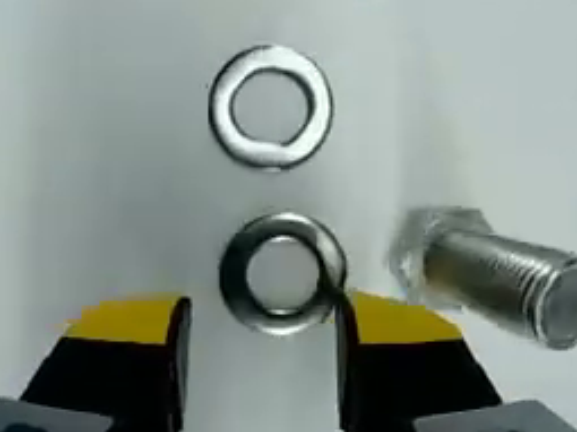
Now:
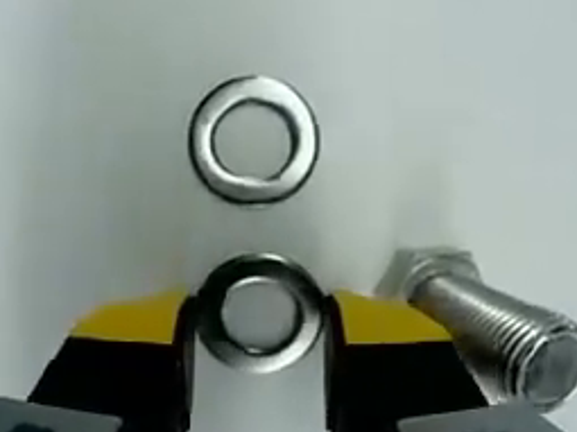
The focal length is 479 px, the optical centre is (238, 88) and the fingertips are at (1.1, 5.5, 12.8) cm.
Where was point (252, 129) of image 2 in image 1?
[269, 96]
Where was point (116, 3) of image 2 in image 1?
out of view
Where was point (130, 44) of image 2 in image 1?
[149, 19]
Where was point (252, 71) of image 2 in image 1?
[268, 40]
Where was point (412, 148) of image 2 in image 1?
[421, 113]
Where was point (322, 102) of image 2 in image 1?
[335, 70]
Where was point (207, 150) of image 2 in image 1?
[226, 117]
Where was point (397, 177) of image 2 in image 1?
[407, 141]
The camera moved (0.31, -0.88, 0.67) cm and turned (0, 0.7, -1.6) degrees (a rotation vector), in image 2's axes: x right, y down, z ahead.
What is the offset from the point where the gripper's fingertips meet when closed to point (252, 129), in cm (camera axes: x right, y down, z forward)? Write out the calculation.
Match in image 1: (269, 96)
Lens distortion: small
With the camera's turn undone = (269, 96) rotated by (0, -0.7, 1.6) degrees = (263, 97)
Disparity in y = 97 − 129 = -32 px
Pixels from centre = 97 − 88 = 9 px
Depth = (focal length × move down − pixels from centre × move ahead) / disparity = (479 × (-0.88) − 9 × 0.67) / (-32) = (-421.52 − 6.03) / (-32) = -427.55 / (-32) = 13.4 cm
Right of the camera = (x − centre x) × depth / focal length = (252 − 238) × 13.4 / 479 = 0.4 cm
Down from the camera = (y − centre y) × depth / focal length = (129 − 88) × 13.4 / 479 = 1.1 cm
Offset = (right, down, depth) − fingertips = (0.4, 1.1, 13.4) − (1.1, 5.5, 12.8) = (-0.7, -4.4, 0.6) cm
Between the fingers? no
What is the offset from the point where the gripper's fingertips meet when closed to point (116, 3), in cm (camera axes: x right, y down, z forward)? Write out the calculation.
Match in image 1: out of view, so can't triangulate
Depth ≈ 14.3 cm
Right of the camera ≈ -3.8 cm
Down from the camera ≈ -2.6 cm
Offset = (right, down, depth) − fingertips = (-3.8, -2.6, 14.3) − (1.1, 5.5, 12.8) = (-4.9, -8.1, 1.5) cm
Between the fingers? no
